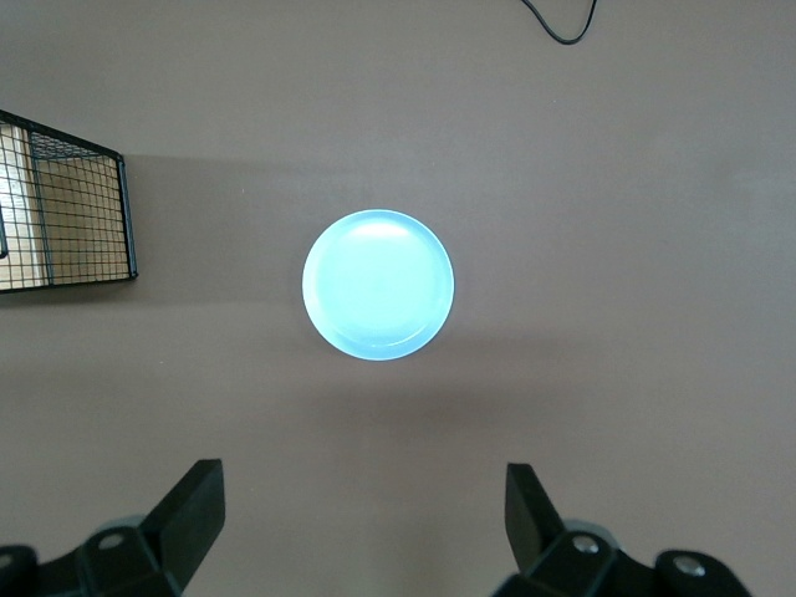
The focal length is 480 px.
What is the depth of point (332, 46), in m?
0.57
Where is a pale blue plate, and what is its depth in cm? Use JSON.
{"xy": [377, 268], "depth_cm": 59.5}
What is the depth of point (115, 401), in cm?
62.3
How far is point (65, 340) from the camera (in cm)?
61.5
